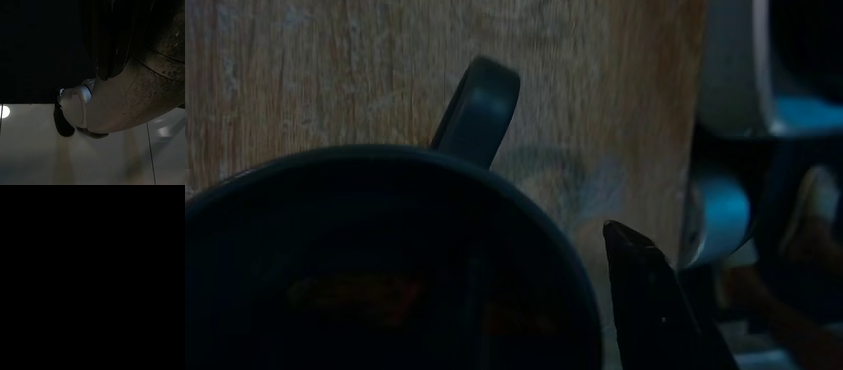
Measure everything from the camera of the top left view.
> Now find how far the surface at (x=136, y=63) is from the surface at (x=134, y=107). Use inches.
1.9in
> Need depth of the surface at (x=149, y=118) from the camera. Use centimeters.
14.4cm
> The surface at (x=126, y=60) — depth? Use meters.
0.087m
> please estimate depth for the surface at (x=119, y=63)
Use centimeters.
8.8cm
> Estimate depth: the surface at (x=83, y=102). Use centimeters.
23.4cm
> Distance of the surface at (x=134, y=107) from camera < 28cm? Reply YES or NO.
YES
